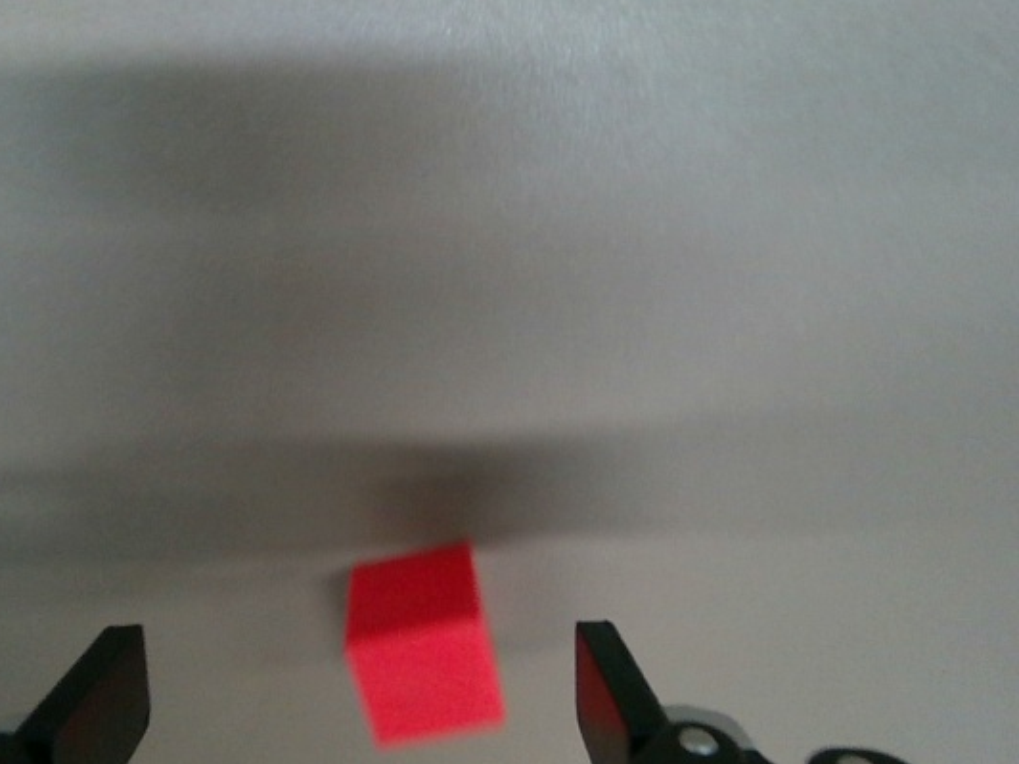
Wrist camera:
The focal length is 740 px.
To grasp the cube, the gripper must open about 36 millimetres.
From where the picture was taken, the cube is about 184 millimetres away.
